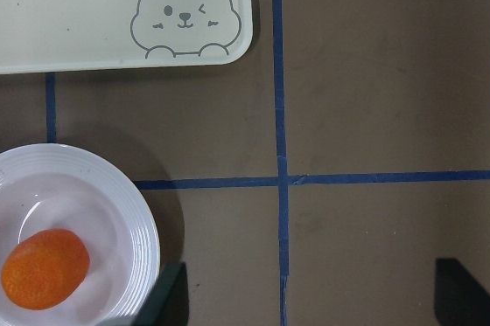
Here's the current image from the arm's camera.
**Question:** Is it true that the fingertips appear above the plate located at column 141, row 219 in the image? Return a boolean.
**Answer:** False

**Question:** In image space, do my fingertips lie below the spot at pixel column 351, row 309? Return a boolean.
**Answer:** False

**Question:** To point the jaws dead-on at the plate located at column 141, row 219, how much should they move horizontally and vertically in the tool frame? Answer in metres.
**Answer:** 0.150 m left; 0.067 m down

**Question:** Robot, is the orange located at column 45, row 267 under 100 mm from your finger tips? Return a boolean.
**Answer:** False

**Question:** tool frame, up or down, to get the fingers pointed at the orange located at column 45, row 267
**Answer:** Down

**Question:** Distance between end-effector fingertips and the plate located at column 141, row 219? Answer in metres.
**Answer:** 0.293 m

